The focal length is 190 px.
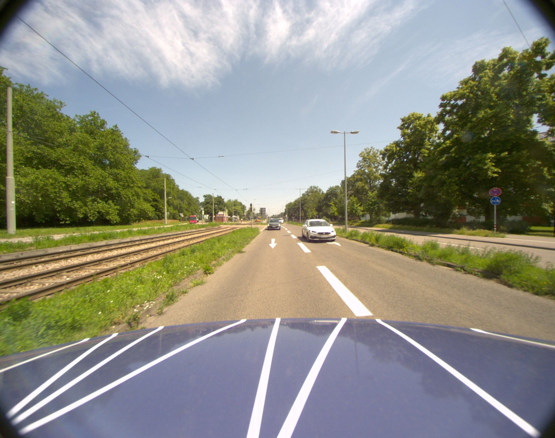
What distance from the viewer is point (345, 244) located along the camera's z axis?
12239 mm

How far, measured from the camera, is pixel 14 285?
4.47 metres

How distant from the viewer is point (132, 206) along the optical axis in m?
40.7

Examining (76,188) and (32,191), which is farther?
(76,188)

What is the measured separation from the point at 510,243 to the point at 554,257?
15.0 feet

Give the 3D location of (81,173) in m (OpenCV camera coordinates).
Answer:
(-29.18, -6.96, 28.79)

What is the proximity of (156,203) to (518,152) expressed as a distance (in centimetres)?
8437

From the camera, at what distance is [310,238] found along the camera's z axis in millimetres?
13275

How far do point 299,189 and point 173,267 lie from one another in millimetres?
43248

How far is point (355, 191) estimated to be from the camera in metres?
44.5

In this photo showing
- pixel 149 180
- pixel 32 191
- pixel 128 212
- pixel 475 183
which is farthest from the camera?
pixel 149 180

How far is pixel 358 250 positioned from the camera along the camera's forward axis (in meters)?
9.99

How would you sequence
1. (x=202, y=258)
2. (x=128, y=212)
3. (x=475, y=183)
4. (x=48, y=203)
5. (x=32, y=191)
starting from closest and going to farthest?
(x=202, y=258) < (x=475, y=183) < (x=32, y=191) < (x=48, y=203) < (x=128, y=212)

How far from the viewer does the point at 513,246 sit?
428 inches

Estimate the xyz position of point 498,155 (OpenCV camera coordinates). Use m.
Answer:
(19.72, -5.91, 17.45)

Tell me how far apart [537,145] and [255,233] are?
2569 centimetres

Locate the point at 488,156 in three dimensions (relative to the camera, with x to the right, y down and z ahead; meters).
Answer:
(17.44, -5.41, 16.22)

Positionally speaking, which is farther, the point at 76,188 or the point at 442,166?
the point at 76,188

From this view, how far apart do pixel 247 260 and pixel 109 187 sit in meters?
41.5

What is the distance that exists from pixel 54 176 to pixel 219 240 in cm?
3002

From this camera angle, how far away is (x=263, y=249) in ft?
35.3

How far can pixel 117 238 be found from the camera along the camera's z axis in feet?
42.8

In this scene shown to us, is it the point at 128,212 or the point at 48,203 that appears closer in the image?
the point at 48,203
